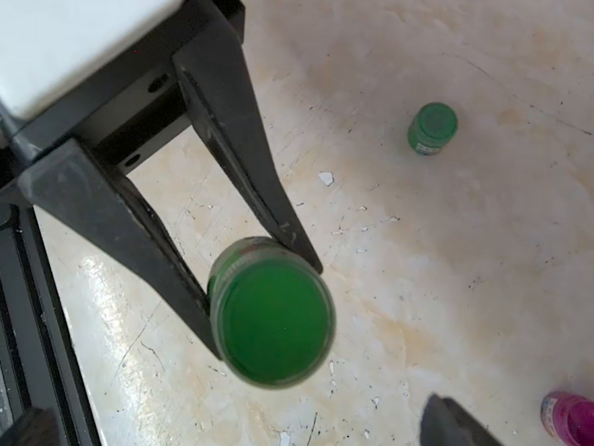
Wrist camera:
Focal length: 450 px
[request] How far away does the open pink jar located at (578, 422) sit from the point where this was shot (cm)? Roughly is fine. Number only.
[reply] 36
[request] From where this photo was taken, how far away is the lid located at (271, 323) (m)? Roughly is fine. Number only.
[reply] 0.13
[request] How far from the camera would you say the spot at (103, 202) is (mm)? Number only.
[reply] 120
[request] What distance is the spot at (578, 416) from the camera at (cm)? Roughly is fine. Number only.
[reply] 36
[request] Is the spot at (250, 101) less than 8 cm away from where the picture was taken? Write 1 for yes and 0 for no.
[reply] 0
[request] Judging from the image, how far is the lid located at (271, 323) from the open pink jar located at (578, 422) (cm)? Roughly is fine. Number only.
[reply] 32
